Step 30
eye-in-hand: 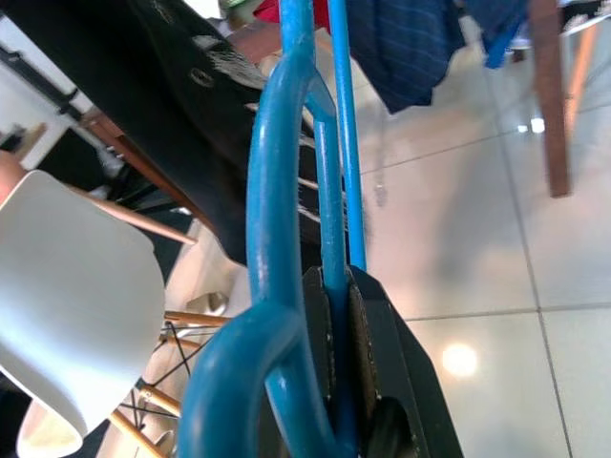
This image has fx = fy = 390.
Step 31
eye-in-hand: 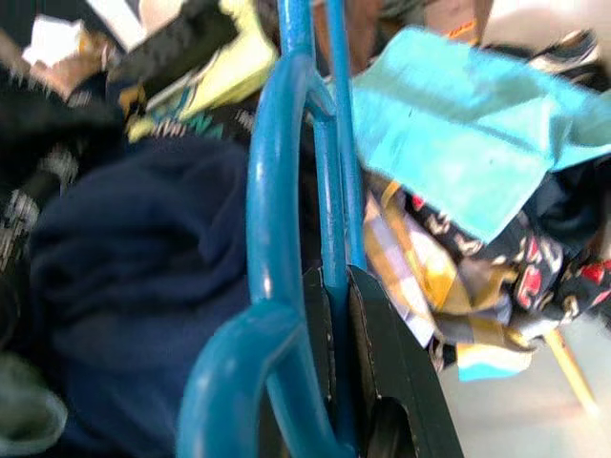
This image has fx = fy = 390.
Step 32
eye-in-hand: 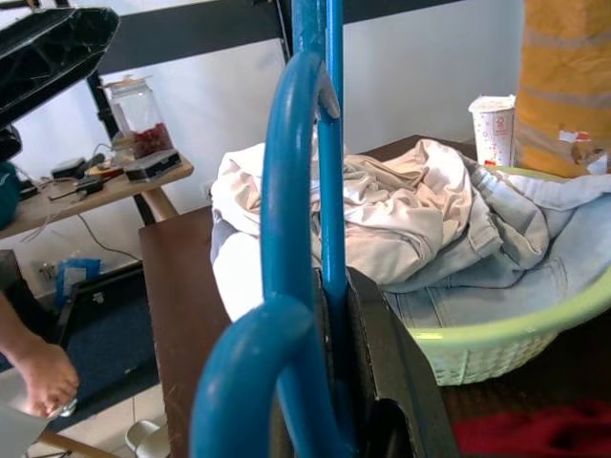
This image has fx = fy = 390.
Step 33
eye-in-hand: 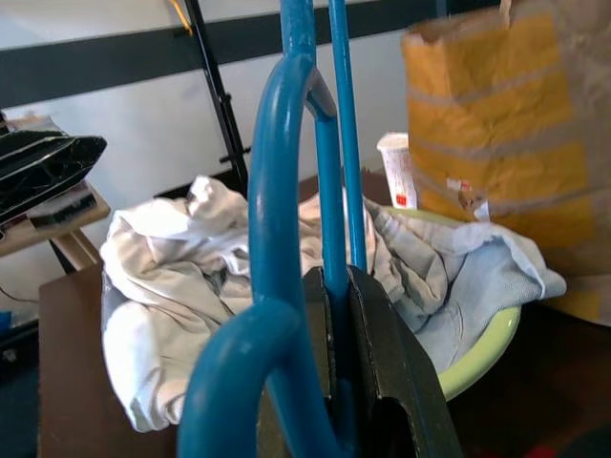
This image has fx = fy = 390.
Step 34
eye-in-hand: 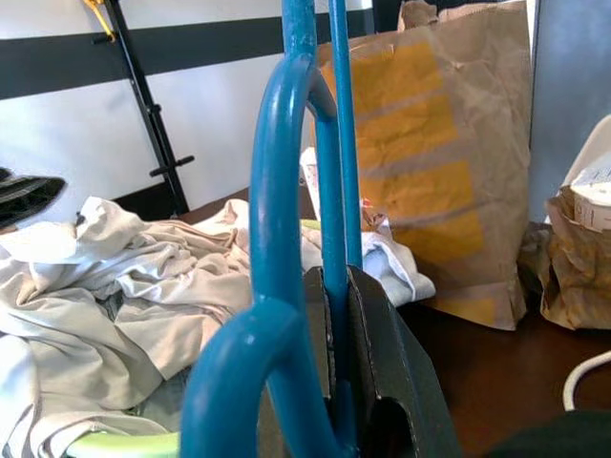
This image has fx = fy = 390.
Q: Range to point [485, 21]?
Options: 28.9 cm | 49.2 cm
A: 28.9 cm
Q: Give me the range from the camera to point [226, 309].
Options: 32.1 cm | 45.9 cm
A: 32.1 cm
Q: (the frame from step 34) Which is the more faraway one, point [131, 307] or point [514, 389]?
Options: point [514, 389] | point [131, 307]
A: point [131, 307]
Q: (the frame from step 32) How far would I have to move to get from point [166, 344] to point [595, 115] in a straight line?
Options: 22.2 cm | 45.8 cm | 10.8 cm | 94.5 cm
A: 45.8 cm
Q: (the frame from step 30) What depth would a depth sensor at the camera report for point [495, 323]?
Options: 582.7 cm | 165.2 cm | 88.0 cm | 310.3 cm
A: 88.0 cm
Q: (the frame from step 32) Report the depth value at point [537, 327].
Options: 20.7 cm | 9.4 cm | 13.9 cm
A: 20.7 cm
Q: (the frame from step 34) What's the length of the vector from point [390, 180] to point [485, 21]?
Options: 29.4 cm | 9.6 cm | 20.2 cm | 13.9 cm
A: 13.9 cm
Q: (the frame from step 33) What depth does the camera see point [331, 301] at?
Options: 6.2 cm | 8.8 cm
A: 8.8 cm
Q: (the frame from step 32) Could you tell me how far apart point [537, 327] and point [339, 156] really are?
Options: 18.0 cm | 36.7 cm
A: 18.0 cm
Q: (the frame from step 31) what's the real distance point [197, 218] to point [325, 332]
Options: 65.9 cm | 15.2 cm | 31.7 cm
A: 15.2 cm
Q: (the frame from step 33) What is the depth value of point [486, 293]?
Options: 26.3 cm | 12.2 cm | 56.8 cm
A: 26.3 cm
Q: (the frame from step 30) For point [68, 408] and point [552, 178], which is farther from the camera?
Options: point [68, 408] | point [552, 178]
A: point [552, 178]
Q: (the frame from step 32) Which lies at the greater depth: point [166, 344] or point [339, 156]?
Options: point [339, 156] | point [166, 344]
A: point [166, 344]
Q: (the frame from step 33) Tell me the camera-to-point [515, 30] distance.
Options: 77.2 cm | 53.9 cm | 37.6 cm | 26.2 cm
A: 26.2 cm
